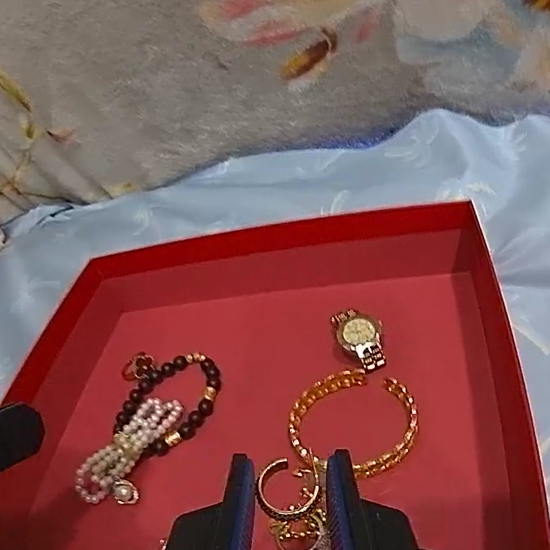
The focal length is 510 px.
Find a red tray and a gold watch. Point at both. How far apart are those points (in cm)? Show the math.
Red tray: pixel (249, 297), depth ≈ 31.4 cm
Gold watch: pixel (358, 330), depth ≈ 24.9 cm
Gap in the image plane ≈ 6.4 cm
Depth gap = 31.4 − 24.9 = 6.5 cm
Straight-line distance = √(gap in the image plane² + depth gap²) = √(6.4² + 6.5²) = 9.1 cm
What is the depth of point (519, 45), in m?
0.282
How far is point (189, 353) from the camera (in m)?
0.293
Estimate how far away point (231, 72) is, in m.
0.359
